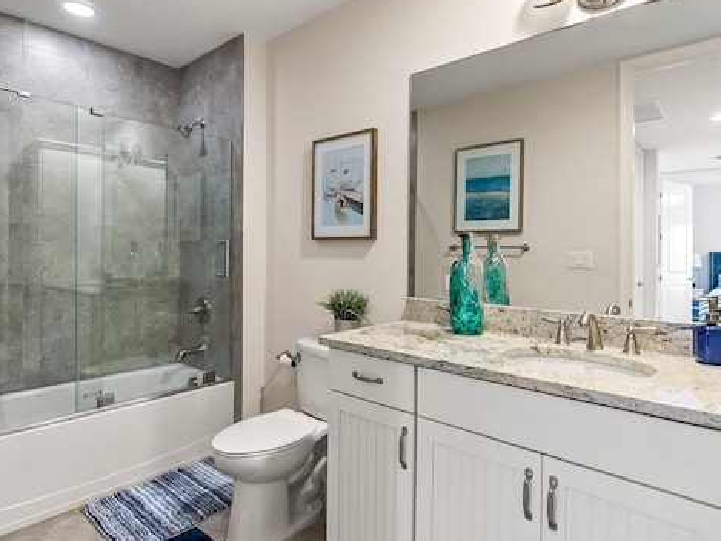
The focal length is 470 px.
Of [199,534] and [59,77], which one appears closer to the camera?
[199,534]

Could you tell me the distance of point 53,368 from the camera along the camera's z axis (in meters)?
2.64

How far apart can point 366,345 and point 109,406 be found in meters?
1.60

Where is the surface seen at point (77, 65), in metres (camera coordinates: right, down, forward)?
(-1.68, -1.22, 2.77)

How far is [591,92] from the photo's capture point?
1.64m

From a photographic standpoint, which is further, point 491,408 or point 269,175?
point 269,175

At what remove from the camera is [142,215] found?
2786 mm

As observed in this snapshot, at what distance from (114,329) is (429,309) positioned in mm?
1846

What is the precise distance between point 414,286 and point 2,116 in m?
2.30

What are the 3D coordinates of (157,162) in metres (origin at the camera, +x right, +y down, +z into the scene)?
(-1.22, -0.66, 2.82)

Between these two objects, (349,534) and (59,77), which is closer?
(349,534)

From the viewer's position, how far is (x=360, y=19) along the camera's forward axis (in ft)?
7.46

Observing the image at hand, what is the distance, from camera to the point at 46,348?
8.68ft

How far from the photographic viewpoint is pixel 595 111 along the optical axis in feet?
5.35

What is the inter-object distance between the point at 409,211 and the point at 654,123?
0.96 meters

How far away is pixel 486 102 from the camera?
186cm

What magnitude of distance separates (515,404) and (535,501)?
25 centimetres

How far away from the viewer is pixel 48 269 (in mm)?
2596

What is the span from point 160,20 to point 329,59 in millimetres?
981

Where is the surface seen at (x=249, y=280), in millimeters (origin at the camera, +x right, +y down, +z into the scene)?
(-646, 57, 2744)

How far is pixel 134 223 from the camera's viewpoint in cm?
277

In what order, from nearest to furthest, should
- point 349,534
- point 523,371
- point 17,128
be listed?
point 523,371, point 349,534, point 17,128

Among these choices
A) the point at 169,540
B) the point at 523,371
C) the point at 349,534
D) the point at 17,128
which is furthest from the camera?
the point at 17,128
